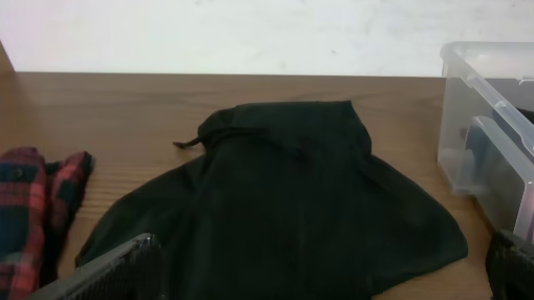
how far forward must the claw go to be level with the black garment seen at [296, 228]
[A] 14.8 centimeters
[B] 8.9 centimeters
A
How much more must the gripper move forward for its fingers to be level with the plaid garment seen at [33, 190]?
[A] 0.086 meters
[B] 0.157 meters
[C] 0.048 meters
B
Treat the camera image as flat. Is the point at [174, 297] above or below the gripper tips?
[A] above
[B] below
B
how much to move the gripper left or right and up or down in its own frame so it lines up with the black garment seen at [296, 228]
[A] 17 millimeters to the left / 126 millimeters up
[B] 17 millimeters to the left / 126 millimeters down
B
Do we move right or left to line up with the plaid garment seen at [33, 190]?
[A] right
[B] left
B
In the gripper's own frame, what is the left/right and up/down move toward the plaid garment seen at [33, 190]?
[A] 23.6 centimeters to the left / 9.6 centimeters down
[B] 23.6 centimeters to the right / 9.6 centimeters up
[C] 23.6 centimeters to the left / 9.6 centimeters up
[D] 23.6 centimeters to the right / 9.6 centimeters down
A
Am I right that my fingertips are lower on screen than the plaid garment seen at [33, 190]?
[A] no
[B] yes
B
